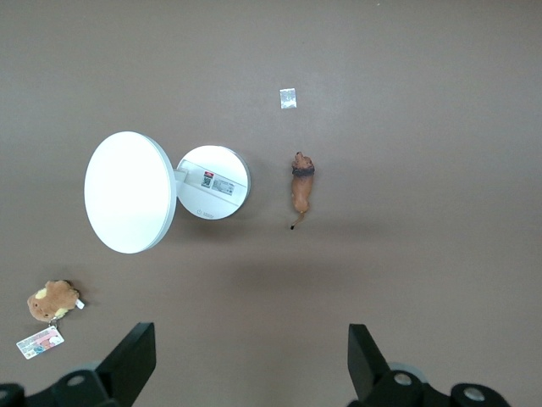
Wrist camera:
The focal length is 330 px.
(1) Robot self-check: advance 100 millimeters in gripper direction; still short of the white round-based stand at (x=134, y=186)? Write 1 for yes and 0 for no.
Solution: 1
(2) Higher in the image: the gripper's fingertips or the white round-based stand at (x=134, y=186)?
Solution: the white round-based stand at (x=134, y=186)
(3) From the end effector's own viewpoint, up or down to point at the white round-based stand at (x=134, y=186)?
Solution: up
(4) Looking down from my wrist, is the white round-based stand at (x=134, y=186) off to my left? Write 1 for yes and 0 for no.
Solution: 1
